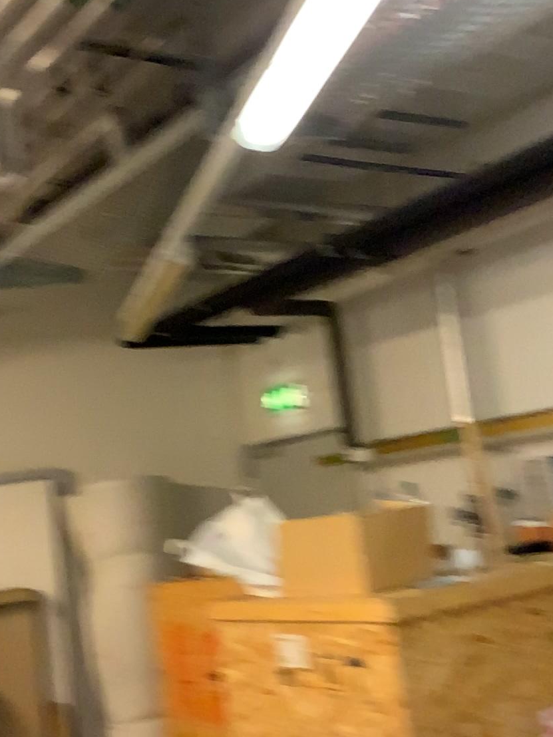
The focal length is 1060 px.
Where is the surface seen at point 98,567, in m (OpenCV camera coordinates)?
(-0.83, 0.93, 4.95)

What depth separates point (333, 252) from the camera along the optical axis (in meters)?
4.96

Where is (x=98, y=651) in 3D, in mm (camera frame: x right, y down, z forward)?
(-829, 1323, 4913)

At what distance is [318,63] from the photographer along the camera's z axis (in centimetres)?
303

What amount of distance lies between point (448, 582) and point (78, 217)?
1907mm

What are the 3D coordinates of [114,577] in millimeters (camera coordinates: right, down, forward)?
(-764, 980, 4951)

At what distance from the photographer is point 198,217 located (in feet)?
13.0

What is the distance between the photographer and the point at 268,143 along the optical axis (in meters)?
3.24

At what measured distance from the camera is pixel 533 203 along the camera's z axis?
4.26 m

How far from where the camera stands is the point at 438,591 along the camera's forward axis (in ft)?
11.0

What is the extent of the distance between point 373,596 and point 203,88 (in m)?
2.34

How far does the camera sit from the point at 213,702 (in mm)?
3604

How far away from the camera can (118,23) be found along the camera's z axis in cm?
357

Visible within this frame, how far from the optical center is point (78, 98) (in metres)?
4.13
